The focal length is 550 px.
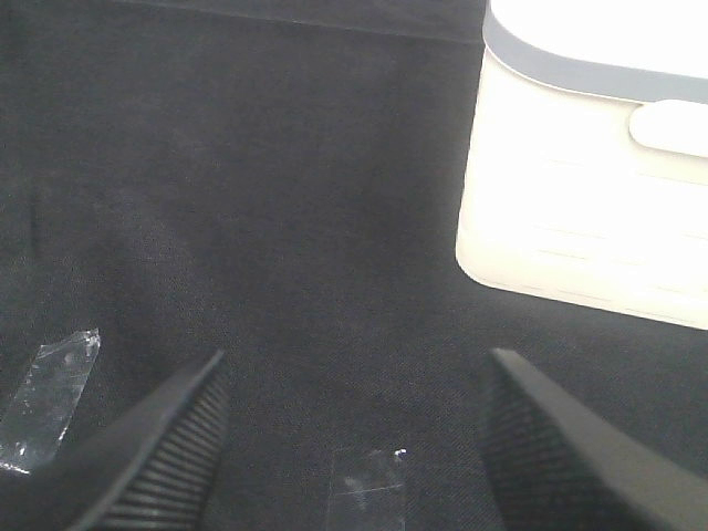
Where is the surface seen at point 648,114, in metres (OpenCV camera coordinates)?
(0.143, -0.064, 0.272)

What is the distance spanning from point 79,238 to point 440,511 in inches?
13.22

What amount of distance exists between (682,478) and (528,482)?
2.9cm

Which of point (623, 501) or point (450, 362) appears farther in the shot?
point (450, 362)

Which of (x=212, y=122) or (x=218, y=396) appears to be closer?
(x=218, y=396)

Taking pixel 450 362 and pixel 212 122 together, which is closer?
pixel 450 362

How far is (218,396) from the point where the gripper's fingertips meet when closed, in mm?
29

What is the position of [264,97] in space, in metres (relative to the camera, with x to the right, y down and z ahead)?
(-0.091, -0.152, 0.566)

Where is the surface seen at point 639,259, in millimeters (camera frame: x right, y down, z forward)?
(184, 8, 360)

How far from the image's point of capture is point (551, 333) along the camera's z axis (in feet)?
1.316

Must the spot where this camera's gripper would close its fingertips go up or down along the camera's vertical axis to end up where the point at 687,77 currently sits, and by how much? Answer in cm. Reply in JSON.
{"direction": "up", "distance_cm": 10.8}

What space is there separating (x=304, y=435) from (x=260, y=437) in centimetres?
2.8

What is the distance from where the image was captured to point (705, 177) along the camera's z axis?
29.5cm

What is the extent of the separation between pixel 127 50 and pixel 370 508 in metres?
0.533

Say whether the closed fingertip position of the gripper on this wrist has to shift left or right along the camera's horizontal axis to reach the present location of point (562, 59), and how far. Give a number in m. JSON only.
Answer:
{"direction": "right", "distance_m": 0.097}

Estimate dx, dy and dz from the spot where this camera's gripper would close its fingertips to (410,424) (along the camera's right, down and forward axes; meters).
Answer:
(0.036, 0.083, 0.237)

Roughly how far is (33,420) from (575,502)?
0.365 m

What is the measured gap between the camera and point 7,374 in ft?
1.212

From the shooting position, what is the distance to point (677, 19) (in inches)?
11.21

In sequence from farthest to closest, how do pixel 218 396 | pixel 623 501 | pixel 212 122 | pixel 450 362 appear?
pixel 212 122 > pixel 450 362 > pixel 218 396 > pixel 623 501

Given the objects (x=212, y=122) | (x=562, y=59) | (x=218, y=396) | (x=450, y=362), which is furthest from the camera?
(x=212, y=122)

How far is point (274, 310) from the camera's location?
408 millimetres

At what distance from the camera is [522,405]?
0.098 meters

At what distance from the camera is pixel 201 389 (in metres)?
0.099

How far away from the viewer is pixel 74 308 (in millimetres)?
404

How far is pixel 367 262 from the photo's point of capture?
438 mm

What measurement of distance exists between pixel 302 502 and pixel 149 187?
294mm
